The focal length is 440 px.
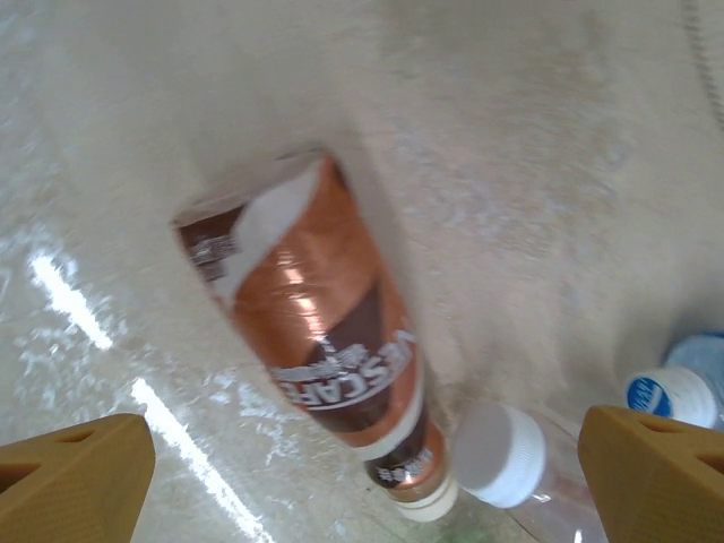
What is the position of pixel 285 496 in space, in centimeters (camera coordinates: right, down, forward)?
(-3.4, 10.7, 20.5)

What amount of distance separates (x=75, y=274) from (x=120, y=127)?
0.193 feet

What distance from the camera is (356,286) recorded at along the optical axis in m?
0.134

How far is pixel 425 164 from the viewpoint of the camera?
0.195m

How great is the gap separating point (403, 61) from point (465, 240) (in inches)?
3.26

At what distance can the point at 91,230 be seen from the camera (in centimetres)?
16.7

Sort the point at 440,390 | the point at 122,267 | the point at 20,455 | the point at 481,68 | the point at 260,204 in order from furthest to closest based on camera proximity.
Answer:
the point at 440,390, the point at 481,68, the point at 122,267, the point at 260,204, the point at 20,455

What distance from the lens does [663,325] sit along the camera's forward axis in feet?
0.796

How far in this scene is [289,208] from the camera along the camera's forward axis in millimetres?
120

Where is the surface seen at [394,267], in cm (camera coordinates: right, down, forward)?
(1.7, 0.0, 19.9)

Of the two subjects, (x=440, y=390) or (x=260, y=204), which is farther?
(x=440, y=390)

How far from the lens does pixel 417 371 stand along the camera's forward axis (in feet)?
0.527

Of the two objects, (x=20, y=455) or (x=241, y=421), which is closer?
(x=20, y=455)

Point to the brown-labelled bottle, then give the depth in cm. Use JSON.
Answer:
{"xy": [318, 341], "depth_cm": 13.3}

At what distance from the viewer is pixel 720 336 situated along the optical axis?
22.2 centimetres

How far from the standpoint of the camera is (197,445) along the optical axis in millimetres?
191

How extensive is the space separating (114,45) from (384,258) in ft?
0.434

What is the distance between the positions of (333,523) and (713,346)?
0.207 m
